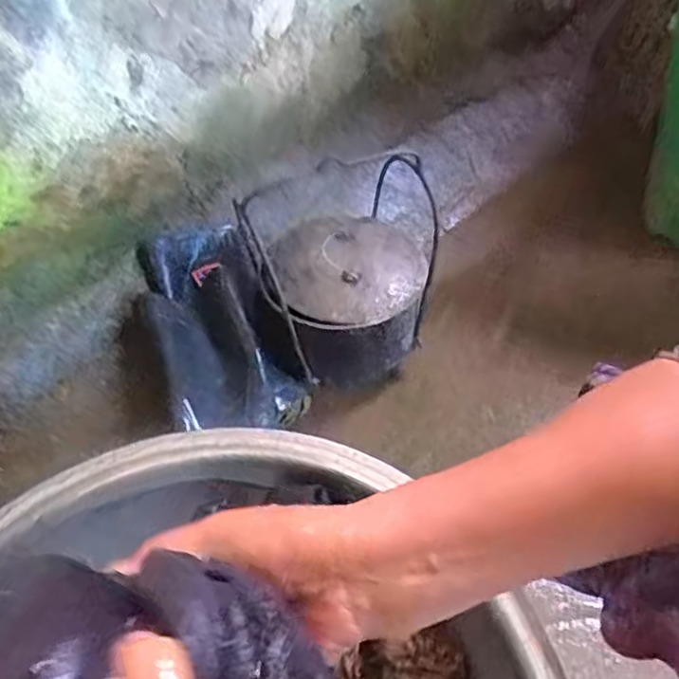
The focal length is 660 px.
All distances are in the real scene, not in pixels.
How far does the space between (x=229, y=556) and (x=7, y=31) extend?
2.332 feet

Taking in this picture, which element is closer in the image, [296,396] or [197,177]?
[296,396]

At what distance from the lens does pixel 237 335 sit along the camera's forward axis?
38.37 inches

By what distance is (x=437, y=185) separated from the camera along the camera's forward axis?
1.377 m

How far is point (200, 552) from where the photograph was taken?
1.005ft

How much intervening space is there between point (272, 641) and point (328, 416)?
72.7 cm

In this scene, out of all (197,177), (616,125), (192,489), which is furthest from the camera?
(616,125)

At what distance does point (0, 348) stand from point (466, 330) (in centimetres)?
72.3

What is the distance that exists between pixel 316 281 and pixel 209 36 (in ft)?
1.305

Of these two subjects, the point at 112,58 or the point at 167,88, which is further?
the point at 167,88

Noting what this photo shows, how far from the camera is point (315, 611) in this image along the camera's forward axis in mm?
301

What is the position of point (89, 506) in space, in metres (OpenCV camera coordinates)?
(-0.279, 0.187, 0.733)

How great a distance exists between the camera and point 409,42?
4.386ft

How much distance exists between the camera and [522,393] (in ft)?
3.279

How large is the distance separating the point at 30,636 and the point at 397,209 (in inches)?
37.08

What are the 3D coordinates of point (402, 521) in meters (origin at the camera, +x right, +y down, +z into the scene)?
(0.030, 0.085, 0.307)

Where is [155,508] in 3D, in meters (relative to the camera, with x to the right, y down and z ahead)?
(-0.208, 0.192, 0.743)

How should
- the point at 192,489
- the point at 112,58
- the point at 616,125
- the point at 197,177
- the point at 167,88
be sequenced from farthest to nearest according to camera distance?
the point at 616,125 → the point at 197,177 → the point at 167,88 → the point at 112,58 → the point at 192,489

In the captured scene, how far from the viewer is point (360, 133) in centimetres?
131.8

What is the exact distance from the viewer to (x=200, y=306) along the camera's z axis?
1.022 metres

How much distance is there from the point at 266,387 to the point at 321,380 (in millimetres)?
104

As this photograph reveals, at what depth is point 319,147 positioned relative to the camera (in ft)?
4.147
